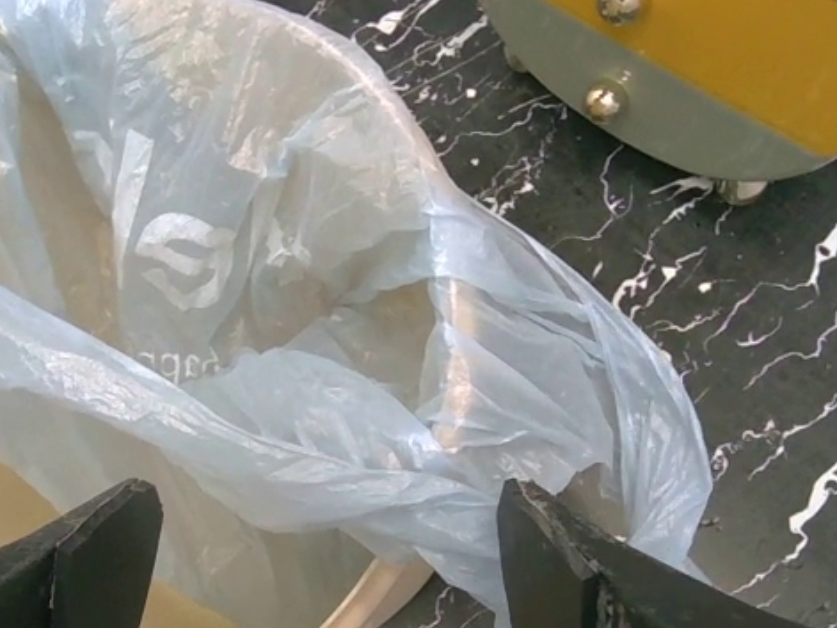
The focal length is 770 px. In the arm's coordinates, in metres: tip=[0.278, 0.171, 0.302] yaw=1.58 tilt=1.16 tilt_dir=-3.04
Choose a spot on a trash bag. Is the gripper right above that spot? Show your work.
Trash bag: pixel (150, 246)
Where the gripper would land: (337, 504)
Error right in the picture ≈ -0.078 m
Error up in the picture ≈ 0.097 m
Picture right, in the arm's axes = (cos(yaw), sin(yaw)) = (cos(1.58), sin(1.58)) = (-0.009, 1.000)
Picture up, in the arm's axes = (-sin(yaw), cos(yaw)) = (-1.000, -0.009)
Move = error right × picture right + error up × picture up = -0.078 × (-0.009, 1.000) + 0.097 × (-1.000, -0.009) = (-0.096, -0.079) m
New position = tip + move = (0.278, 0.171) + (-0.096, -0.079) = (0.182, 0.092) m
Distance to move = √((-0.096)² + (-0.079)²) = 0.124 m
Lined up (within 0.02 m)? 0.124 ≥ 0.02, so no
